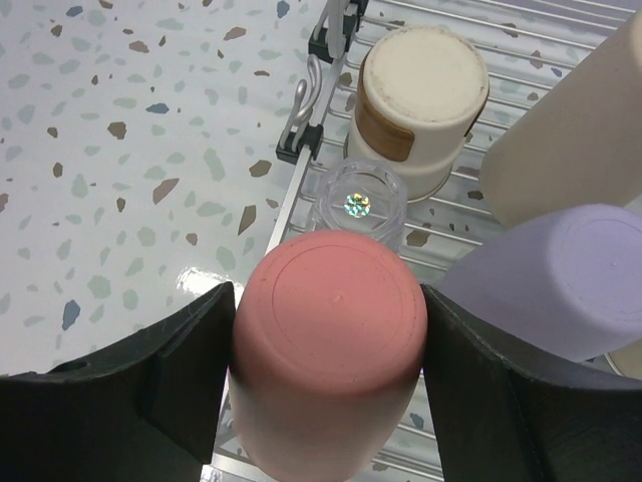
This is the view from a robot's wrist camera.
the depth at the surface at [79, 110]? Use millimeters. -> Around 342 mm.
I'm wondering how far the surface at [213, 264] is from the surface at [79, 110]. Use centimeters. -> Around 19 cm.
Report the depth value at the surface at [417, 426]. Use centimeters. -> Around 27 cm.
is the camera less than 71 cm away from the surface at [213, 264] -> Yes.
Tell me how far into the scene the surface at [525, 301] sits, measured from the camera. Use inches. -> Around 6 in.
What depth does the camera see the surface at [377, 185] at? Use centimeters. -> Around 20 cm.
